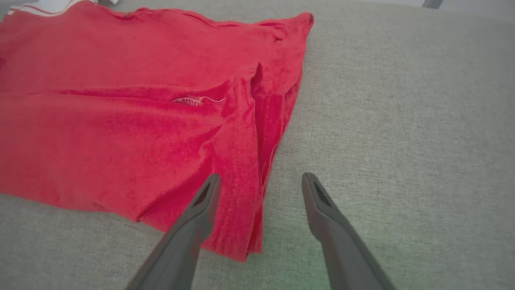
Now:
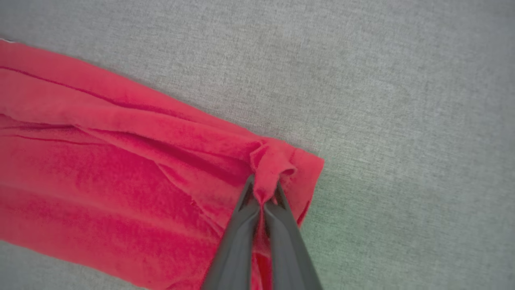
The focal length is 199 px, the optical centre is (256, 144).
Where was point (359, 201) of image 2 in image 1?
[373, 207]
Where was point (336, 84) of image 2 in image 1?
[328, 114]
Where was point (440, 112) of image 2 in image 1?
[416, 126]
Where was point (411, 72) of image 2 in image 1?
[384, 101]
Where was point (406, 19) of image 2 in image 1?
[369, 67]
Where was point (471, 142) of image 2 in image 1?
[450, 145]
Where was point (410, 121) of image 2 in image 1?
[395, 135]
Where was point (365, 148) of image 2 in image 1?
[364, 160]
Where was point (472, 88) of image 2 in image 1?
[435, 106]
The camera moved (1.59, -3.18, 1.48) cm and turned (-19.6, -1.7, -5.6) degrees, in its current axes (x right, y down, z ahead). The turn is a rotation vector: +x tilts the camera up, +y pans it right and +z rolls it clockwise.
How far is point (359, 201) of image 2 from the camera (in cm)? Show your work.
In image 1: (373, 207)
Lens distortion: small
Without the rotation = (373, 207) rotated by (19.6, 1.7, 5.6) degrees = (371, 148)
Disparity in y = 148 − 201 = -53 px
Pixels from centre = 148 − 144 = 4 px
Depth = (focal length × move down − pixels from centre × move ahead) / disparity = (199 × (-3.18) − 4 × 1.48) / (-53) = (-632.82 − 5.92) / (-53) = -638.74 / (-53) = 12.1 cm
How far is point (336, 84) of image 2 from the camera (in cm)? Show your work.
In image 1: (328, 114)
Lens distortion: small
Without the rotation = (328, 114) rotated by (19.6, 1.7, 5.6) degrees = (350, 46)
Disparity in y = 46 − 84 = -38 px
Pixels from centre = 46 − 144 = -98 px
Depth = (focal length × move down − pixels from centre × move ahead) / disparity = (199 × (-3.18) − (-98) × 1.48) / (-38) = (-632.82 − (-145.04)) / (-38) = -487.78 / (-38) = 12.8 cm
